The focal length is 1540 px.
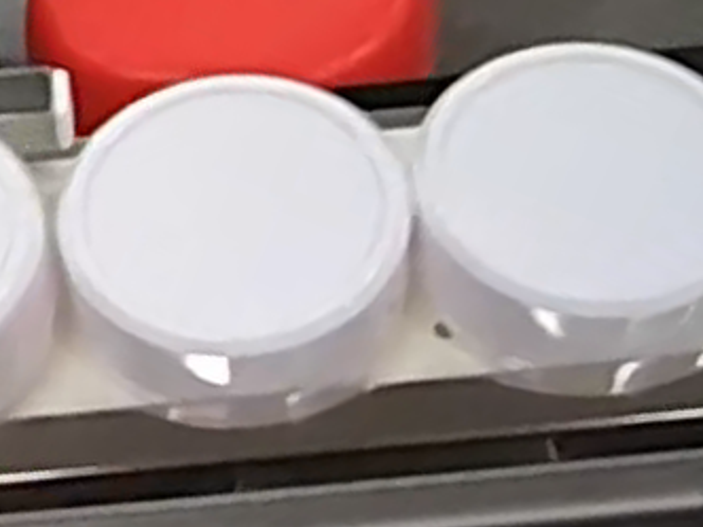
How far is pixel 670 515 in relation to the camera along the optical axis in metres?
0.346

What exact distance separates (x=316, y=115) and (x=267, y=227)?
3.1 cm

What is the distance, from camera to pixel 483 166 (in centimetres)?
34.2

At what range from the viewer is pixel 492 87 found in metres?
0.355

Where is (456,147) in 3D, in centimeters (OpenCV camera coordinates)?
(2.3, -2.6, 34.5)

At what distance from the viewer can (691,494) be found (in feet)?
1.134

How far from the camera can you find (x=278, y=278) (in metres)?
0.328

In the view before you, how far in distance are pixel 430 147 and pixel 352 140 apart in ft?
0.058

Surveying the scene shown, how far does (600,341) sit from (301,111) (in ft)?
0.284

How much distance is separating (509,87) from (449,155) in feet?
0.080

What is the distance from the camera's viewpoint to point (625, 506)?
344 mm

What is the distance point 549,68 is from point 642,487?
9.7cm

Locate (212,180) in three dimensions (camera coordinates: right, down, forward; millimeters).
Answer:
(-31, -18, 339)

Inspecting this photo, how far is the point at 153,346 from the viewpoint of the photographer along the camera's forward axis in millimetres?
327

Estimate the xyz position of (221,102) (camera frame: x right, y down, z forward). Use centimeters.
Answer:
(-3.0, -3.7, 34.8)

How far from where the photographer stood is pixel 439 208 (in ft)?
1.104

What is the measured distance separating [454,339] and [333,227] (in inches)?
1.84

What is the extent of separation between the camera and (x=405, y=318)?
0.357 meters
